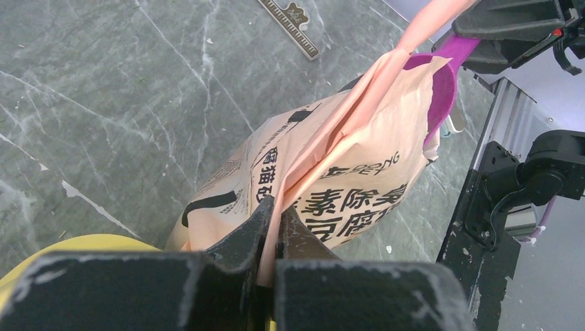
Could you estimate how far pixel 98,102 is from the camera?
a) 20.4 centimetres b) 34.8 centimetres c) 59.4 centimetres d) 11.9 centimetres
b
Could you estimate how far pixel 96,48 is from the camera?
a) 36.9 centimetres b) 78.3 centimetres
a
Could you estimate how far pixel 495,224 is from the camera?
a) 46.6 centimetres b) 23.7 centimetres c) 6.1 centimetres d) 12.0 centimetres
a
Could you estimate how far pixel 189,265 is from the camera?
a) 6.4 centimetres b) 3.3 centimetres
b
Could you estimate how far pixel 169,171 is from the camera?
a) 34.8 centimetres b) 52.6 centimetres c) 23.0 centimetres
a
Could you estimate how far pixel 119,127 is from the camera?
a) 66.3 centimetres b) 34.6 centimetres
b
